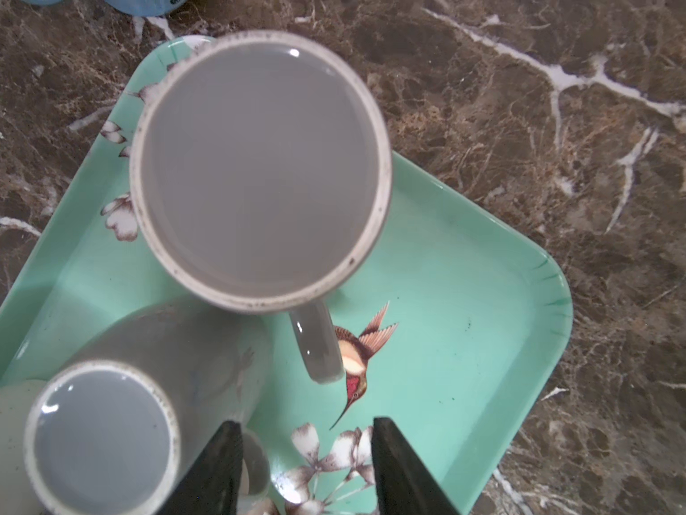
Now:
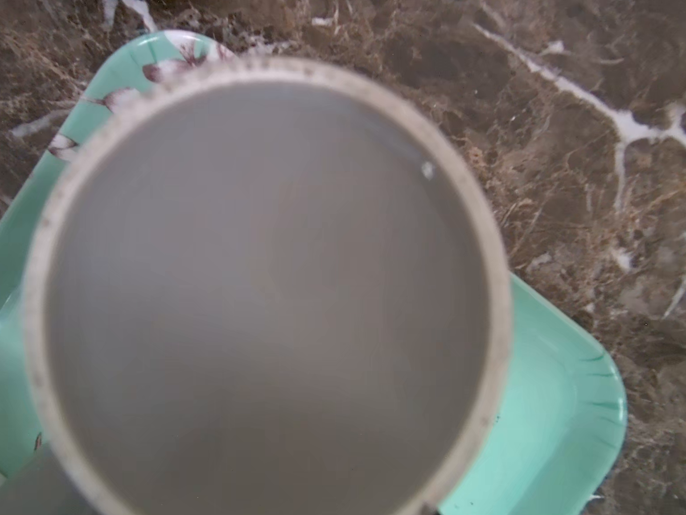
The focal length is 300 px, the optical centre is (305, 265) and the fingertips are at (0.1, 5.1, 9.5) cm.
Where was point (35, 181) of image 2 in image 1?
[92, 157]
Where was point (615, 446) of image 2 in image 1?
[565, 334]
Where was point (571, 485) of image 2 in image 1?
[532, 370]
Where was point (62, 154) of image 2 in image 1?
[110, 136]
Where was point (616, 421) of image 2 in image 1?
[563, 313]
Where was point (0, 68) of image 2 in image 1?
[59, 80]
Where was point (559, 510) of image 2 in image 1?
[523, 391]
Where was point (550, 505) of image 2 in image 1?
[517, 391]
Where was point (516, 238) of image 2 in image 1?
[473, 176]
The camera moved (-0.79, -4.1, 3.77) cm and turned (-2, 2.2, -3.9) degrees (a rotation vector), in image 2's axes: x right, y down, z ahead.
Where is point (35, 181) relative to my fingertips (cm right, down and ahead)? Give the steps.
Match in image 1: (92, 157)
Lens distortion: small, but non-square pixels can throw off triangulation
Estimated depth: about 14.3 cm
Right of the camera: about -12.9 cm
Down from the camera: about -3.7 cm
From the fingertips = (right, down, depth) - fingertips = (-12.9, -3.7, 14.3) - (0.1, 5.1, 9.5) = (-13.0, -8.8, 4.8) cm
Would the fingertips close on that exact spot? no
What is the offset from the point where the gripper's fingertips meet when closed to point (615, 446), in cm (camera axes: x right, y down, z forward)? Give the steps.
Match in image 1: (565, 334)
Lens distortion: small
With the camera's turn undone = (565, 334) rotated by (2, -2.2, 3.9) degrees = (539, 338)
Disparity in y = 338 - 446 = -108 px
Pixels from centre = 338 - 265 = 73 px
Depth = (focal length * move down - pixels from centre * move ahead) / disparity = (300 * (-4.1) - 73 * 3.77) / (-108) = (-1230 - 275.21) / (-108) = -1505.21 / (-108) = 13.9 cm
Right of the camera: about 14.4 cm
Down from the camera: about 7.8 cm
From the fingertips = (right, down, depth) - fingertips = (14.4, 7.8, 13.9) - (0.1, 5.1, 9.5) = (14.3, 2.7, 4.4) cm
Would the fingertips close on that exact spot? no
